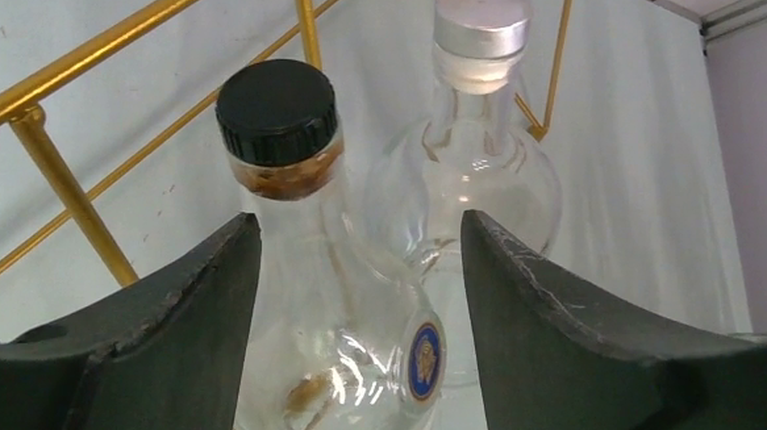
what sideways move puts the gripper in line with the black cap? Answer in cm. -> left 1.8
Should you shift left or right to be lined up with the silver-capped bottle at column 463, row 163? -> right
Would you say the rack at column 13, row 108 is less than 16 centimeters from the gripper's fingertips? (yes/no) -> Yes
How far ahead along the tool axis is the black cap from the TCP? Answer in cm. Number only. -> 0.9
